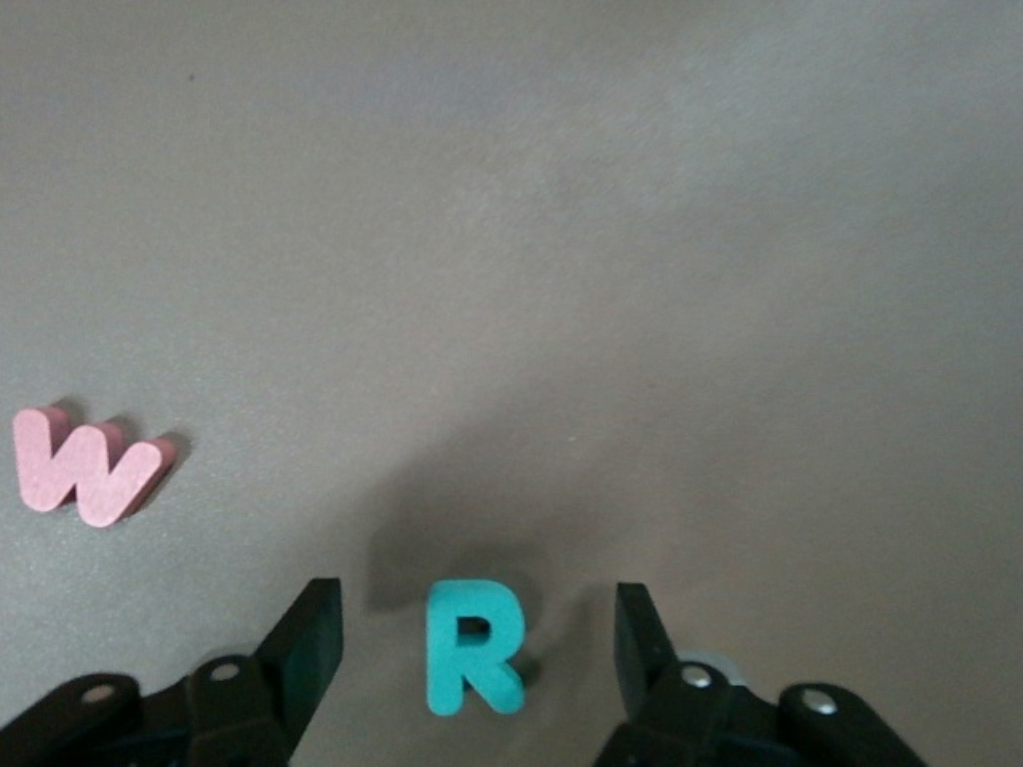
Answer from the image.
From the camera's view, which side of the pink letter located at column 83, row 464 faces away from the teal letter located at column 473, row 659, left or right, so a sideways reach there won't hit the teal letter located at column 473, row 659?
Left.
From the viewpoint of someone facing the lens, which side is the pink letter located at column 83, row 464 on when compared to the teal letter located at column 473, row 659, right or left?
Right.
